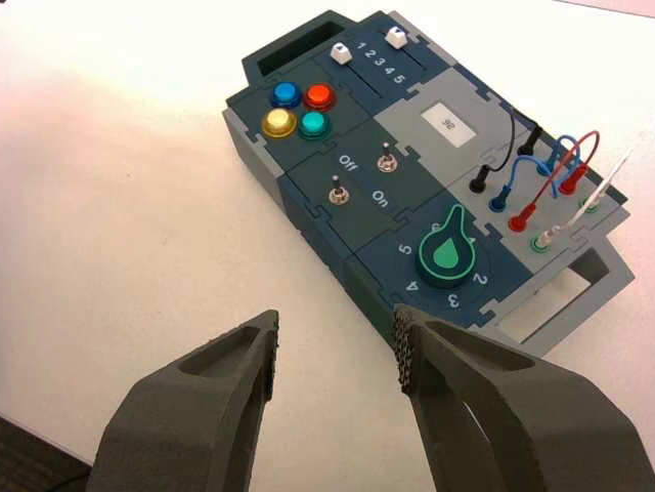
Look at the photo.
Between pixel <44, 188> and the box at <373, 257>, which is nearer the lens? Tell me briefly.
The box at <373, 257> sits closer.
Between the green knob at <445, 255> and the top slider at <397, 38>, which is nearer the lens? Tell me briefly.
The green knob sits closer.
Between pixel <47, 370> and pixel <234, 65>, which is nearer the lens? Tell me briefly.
Pixel <47, 370> sits closer.
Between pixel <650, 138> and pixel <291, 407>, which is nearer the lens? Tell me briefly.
Pixel <291, 407> sits closer.
